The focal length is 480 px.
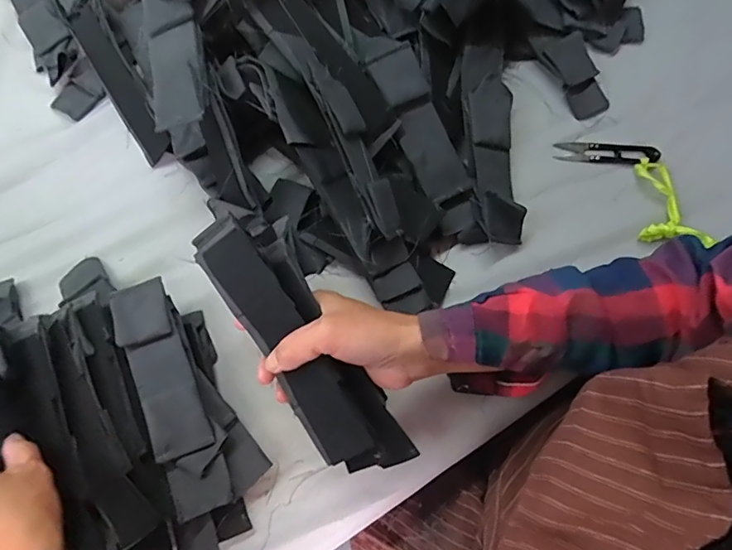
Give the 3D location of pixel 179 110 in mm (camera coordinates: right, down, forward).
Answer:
(-158, -139, 405)

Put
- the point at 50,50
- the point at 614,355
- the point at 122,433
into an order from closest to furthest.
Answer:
the point at 614,355
the point at 122,433
the point at 50,50

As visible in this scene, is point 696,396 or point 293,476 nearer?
point 696,396

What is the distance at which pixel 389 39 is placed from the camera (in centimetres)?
47.5

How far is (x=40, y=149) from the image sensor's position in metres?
0.52

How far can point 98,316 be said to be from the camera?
1.357ft

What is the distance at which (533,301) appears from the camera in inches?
13.28

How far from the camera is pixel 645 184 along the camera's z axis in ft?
1.58

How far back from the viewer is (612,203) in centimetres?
48.7

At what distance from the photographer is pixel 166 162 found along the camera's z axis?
0.50m

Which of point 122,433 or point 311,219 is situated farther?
point 311,219

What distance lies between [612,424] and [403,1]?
0.42 m

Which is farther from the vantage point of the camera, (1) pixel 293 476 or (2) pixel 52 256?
(2) pixel 52 256

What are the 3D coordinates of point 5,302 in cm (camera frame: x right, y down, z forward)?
(-33.7, 2.6, 44.9)

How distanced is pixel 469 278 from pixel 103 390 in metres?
0.34

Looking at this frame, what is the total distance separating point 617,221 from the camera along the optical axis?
1.586ft

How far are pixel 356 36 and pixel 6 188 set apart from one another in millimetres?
401

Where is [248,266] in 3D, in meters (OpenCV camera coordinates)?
(-0.086, -0.006, 0.350)

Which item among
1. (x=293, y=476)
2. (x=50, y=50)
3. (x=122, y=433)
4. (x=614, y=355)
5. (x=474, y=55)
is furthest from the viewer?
(x=50, y=50)

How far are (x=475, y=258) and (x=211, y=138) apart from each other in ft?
0.92

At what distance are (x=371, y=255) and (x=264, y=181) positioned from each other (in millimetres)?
142

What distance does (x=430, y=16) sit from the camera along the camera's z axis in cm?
46.5

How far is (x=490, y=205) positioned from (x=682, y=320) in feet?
0.61
